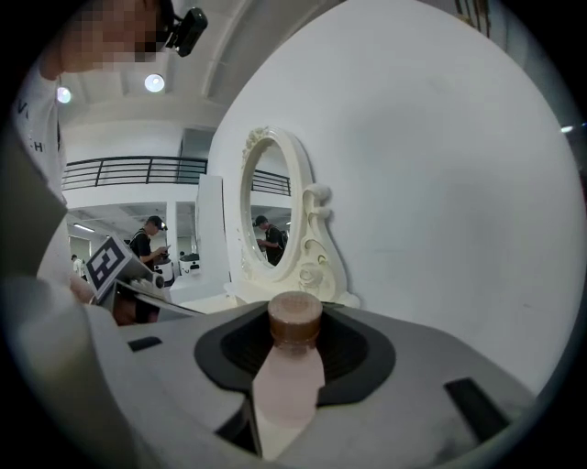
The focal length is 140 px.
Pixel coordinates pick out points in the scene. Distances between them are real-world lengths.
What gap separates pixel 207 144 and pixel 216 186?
361.7 centimetres

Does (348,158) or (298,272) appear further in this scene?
(298,272)

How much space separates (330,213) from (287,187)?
0.714 feet

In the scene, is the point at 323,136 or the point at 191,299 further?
the point at 191,299

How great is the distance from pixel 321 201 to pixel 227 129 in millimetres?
1827

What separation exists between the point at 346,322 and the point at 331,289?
0.927ft

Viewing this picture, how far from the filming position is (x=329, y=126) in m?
0.336

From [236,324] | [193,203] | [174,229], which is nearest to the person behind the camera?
[236,324]

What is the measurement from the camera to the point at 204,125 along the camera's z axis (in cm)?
316.7

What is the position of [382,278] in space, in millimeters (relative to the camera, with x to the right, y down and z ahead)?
(193, 101, 267)

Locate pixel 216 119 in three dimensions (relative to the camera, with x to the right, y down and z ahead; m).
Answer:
(-2.469, -3.606, 3.334)

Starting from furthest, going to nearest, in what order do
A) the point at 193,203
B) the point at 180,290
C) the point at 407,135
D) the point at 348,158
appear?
the point at 193,203, the point at 180,290, the point at 348,158, the point at 407,135

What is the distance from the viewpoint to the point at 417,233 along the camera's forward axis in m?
0.210

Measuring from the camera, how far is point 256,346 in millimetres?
69

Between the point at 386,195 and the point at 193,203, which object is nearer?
the point at 386,195

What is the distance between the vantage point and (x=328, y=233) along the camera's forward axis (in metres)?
0.376

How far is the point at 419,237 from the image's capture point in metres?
0.207

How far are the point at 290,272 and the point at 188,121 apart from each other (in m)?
5.278

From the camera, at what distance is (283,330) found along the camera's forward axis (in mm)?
74

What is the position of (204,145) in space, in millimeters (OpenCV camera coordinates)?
(-2816, -2753, 3485)

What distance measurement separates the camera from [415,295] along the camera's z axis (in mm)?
209

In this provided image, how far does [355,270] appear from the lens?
0.317 m

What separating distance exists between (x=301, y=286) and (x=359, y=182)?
332 mm
